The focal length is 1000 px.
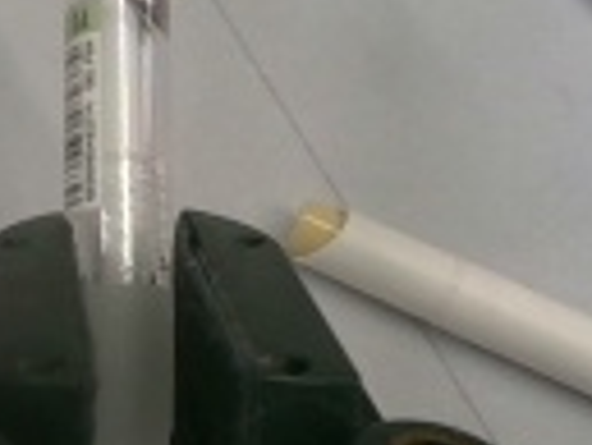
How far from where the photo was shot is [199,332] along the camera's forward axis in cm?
8.5

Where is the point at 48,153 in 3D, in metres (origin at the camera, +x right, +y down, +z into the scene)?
(-0.048, -0.014, 0.193)

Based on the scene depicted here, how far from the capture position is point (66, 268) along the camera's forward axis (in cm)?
8.7

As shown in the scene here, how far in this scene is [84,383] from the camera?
0.072 m

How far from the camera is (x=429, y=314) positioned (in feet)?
0.622

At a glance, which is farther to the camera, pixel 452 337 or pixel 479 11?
pixel 479 11

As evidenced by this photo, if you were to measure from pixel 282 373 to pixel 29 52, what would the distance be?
0.470 ft

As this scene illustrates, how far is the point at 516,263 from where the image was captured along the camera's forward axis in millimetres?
204

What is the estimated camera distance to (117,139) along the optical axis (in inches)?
3.55

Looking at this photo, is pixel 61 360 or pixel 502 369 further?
pixel 502 369

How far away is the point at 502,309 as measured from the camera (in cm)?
18.8

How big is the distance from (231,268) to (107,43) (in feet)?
0.077

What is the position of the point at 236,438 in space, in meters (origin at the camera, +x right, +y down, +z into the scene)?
(-0.005, 0.016, 0.076)

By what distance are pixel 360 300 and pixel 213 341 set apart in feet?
0.376

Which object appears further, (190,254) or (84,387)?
(190,254)

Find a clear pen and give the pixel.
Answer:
(121, 38)

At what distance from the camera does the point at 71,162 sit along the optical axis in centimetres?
9.1

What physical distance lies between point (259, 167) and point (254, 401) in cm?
12.9
